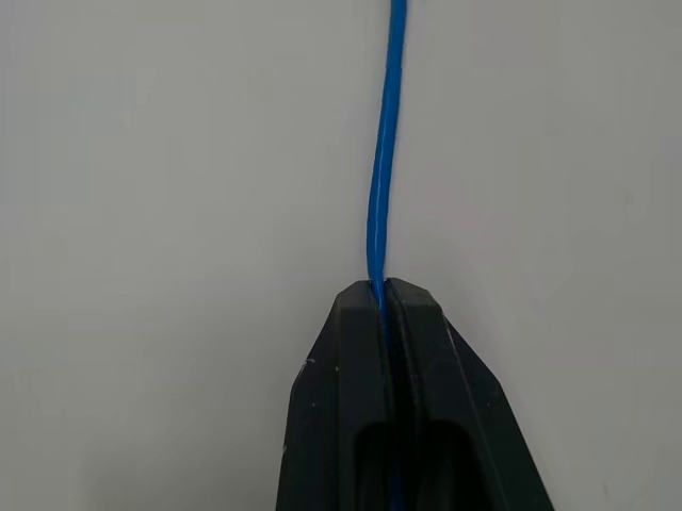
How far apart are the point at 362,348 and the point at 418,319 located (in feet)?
0.04

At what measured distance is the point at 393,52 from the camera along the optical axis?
119 millimetres

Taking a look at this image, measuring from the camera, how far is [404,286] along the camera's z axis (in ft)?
0.28

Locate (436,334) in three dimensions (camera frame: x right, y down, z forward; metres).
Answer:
(0.017, 0.013, 0.070)

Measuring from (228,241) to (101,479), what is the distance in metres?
0.06

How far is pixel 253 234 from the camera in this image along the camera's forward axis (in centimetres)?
10.8

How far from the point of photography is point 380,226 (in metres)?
0.11

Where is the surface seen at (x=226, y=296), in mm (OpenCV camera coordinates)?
(-27, 10, 104)

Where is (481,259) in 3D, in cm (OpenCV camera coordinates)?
(3.9, 0.1, 11.2)

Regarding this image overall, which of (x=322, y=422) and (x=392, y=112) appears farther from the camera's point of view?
(x=392, y=112)

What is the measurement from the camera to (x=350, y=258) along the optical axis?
10.6cm

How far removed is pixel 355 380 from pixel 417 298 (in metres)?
0.02

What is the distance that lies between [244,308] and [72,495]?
5.6cm

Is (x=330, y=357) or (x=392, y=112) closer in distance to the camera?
(x=330, y=357)

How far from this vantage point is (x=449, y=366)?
0.07 m

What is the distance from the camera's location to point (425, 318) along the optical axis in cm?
7.3

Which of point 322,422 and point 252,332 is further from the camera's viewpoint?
point 252,332

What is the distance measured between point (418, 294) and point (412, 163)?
0.04 meters

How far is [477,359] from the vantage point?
0.07 meters

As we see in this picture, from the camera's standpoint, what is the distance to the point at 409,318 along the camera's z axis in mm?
73
